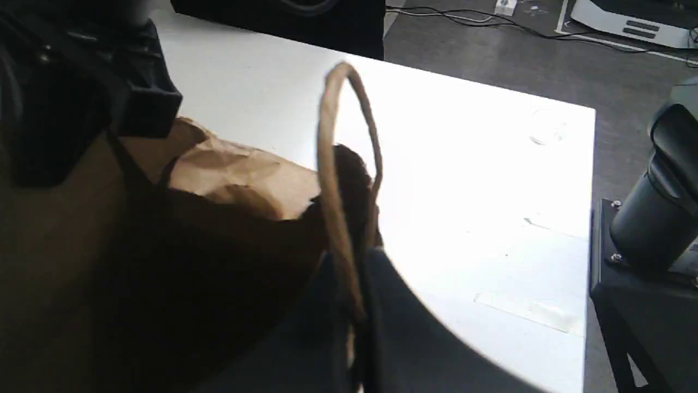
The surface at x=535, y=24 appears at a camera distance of 219.4cm.
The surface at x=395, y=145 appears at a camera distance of 60.0cm.
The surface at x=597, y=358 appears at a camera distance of 46.5cm.
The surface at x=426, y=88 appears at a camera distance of 68.2cm.
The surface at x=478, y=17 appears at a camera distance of 224.3cm.
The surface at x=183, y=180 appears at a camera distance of 28.8cm.
